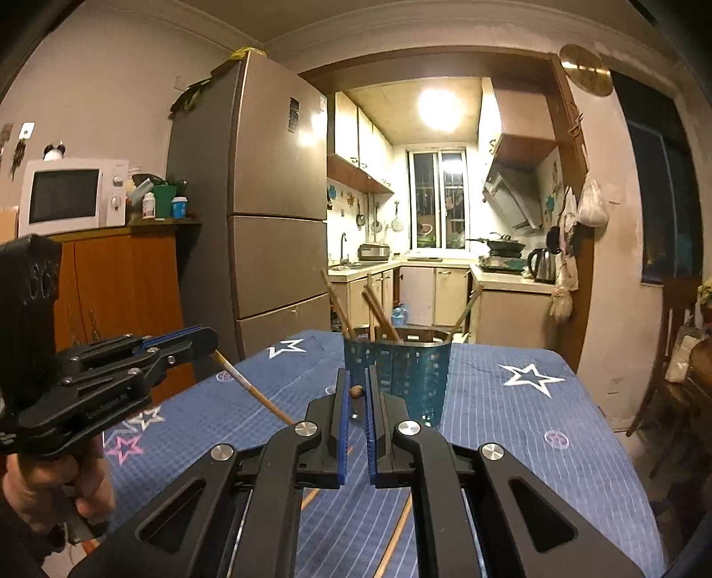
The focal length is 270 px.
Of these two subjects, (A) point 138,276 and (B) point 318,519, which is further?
(A) point 138,276

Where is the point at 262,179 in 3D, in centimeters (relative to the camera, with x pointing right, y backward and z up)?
(-32.9, -87.2, 44.2)

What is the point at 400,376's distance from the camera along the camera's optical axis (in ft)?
1.155

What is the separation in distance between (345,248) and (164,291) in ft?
6.760

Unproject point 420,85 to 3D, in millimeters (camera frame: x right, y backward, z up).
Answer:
(532, -1663, 1766)

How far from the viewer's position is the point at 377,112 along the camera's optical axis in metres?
2.211

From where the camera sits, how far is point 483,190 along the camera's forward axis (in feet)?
9.046

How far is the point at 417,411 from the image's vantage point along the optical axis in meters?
0.357

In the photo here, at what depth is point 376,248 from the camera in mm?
3136

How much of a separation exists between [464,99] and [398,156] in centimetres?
145.9

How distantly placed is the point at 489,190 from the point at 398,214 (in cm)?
125.7

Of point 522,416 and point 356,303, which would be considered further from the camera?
point 356,303

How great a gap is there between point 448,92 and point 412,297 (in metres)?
2.181

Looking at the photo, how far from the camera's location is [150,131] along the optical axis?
859 millimetres

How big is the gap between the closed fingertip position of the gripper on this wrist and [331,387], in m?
0.393

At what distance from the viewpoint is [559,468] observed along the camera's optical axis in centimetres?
22.8

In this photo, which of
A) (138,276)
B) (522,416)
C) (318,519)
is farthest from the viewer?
(138,276)

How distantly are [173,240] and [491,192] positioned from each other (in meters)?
2.678

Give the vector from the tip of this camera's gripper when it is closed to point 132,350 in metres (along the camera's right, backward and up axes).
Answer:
(-0.153, -0.011, 0.004)

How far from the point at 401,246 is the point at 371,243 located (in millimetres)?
489

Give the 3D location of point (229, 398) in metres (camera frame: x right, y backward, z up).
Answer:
(-0.235, -0.454, -0.179)

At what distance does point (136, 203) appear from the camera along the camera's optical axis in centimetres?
66.9

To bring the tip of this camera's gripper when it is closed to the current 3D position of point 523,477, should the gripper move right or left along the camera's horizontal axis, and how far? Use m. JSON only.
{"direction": "right", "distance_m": 0.043}

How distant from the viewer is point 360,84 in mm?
1362

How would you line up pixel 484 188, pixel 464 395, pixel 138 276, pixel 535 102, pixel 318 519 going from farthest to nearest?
pixel 484 188, pixel 535 102, pixel 138 276, pixel 464 395, pixel 318 519

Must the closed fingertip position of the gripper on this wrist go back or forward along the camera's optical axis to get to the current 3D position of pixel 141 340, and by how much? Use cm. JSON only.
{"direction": "forward", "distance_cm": 2.1}

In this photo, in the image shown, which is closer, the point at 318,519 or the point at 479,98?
the point at 318,519
